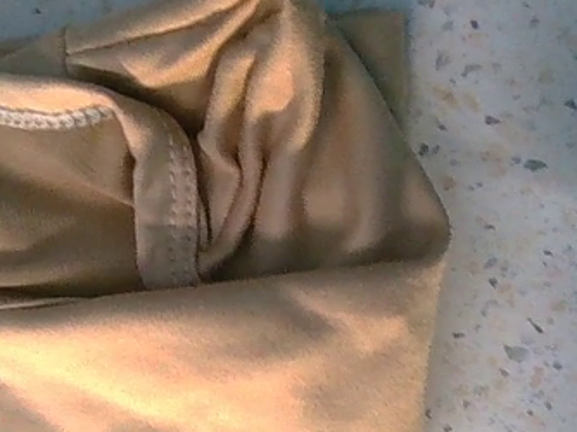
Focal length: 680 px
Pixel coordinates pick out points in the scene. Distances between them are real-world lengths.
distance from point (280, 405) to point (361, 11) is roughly 0.08 meters
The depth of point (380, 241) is 0.13 meters.
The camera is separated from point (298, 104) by 0.13 meters.
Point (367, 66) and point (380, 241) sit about 0.03 meters from each other.
